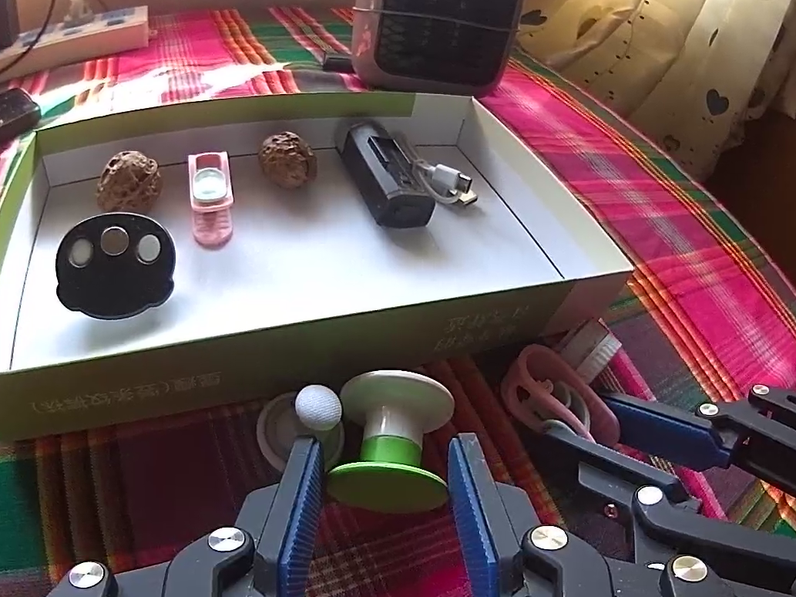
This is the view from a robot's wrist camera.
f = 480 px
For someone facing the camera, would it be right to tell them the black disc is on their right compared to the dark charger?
Yes.
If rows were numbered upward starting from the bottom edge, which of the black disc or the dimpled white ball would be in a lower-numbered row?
The dimpled white ball.
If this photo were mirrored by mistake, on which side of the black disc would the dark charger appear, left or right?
Left.
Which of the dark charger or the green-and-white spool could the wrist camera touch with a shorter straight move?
The green-and-white spool.
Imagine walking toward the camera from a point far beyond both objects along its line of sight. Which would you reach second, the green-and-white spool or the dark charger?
The green-and-white spool.
